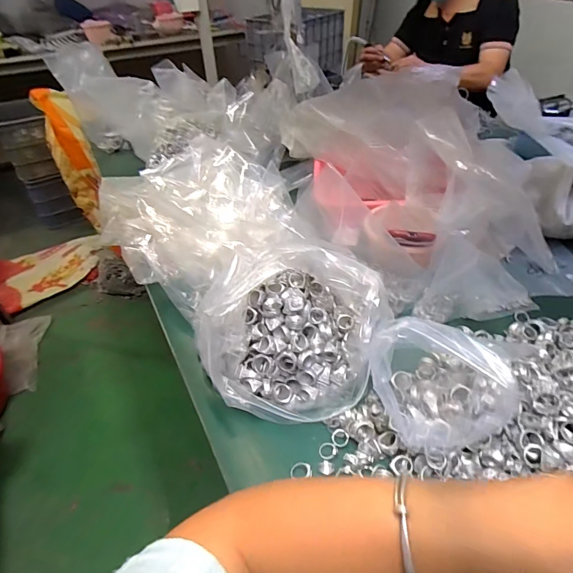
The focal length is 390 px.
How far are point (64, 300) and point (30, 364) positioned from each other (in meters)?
0.354

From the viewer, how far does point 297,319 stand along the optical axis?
0.542 meters

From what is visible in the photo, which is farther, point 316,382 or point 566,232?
point 566,232

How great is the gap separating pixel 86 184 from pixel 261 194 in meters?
0.986

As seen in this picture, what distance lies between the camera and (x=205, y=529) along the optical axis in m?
0.252

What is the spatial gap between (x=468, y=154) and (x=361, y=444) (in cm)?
44.4

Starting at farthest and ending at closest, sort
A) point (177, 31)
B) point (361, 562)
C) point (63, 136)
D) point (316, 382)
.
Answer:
point (177, 31)
point (63, 136)
point (316, 382)
point (361, 562)

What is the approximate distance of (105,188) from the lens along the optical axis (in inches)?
36.89

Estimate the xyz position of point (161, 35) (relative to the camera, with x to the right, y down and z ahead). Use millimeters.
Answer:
(-683, -1368, 2125)

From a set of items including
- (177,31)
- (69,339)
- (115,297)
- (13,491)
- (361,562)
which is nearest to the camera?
(361,562)

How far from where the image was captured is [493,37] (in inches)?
54.76

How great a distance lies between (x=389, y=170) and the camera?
0.799 meters

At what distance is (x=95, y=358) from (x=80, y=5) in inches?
79.21

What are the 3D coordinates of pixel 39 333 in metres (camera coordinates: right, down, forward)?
(-0.974, 0.186, 1.537)

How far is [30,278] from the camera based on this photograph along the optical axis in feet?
5.559

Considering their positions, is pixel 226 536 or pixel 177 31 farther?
pixel 177 31

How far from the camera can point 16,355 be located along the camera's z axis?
4.483 feet

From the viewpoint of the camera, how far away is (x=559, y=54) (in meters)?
2.152

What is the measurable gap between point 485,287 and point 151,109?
1048mm

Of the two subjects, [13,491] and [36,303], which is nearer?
[13,491]

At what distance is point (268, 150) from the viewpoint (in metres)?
1.071

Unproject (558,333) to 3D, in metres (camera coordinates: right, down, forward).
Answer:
(0.406, 0.070, 0.582)

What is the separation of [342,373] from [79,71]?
1.120m
